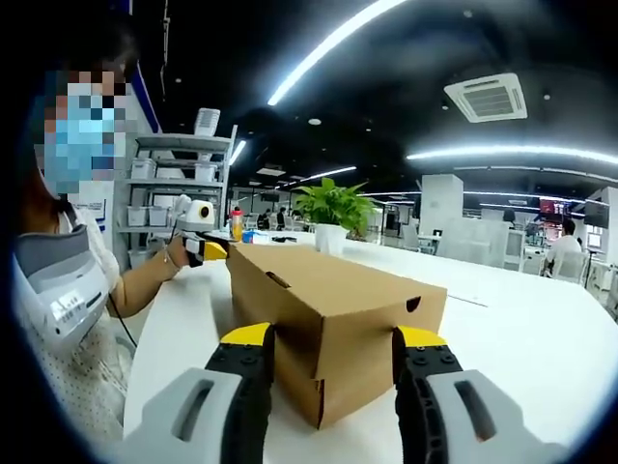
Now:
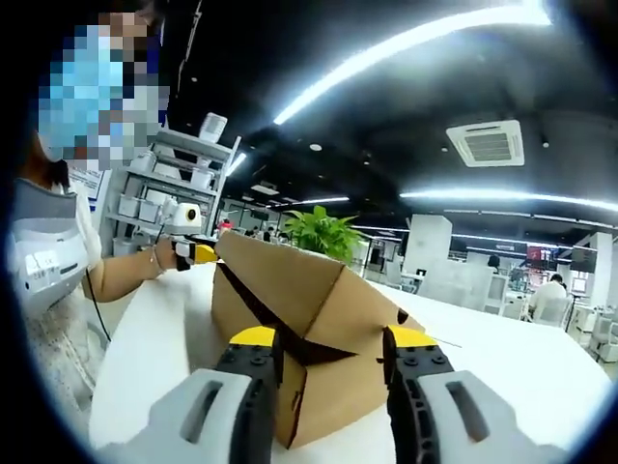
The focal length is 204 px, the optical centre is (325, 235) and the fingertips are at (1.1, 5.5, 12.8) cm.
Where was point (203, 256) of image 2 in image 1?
[212, 254]
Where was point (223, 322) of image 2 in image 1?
[245, 305]
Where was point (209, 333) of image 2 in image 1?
[233, 319]
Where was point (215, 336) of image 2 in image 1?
[240, 321]
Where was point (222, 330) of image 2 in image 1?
[246, 313]
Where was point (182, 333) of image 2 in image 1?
[212, 321]
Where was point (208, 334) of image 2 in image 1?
[232, 320]
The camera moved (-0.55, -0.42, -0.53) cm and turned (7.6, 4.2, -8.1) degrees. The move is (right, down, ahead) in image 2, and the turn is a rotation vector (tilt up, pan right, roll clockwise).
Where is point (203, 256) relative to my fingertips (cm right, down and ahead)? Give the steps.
Match in image 1: (212, 254)
Lens distortion: too large to triangulate
Depth ≈ 28.0 cm
Right of the camera ≈ -19.5 cm
Down from the camera ≈ 3.3 cm
Offset = (right, down, depth) - fingertips = (-19.5, 3.3, 28.0) - (1.1, 5.5, 12.8) = (-20.6, -2.2, 15.2) cm
Between the fingers? no
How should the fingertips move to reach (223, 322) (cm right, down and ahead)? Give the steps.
Match in image 1: (245, 305)
Lens distortion: too large to triangulate
Depth ≈ 23.5 cm
Right of the camera ≈ -14.0 cm
Down from the camera ≈ 11.9 cm
Offset = (right, down, depth) - fingertips = (-14.0, 11.9, 23.5) - (1.1, 5.5, 12.8) = (-15.1, 6.4, 10.7) cm
Between the fingers? no
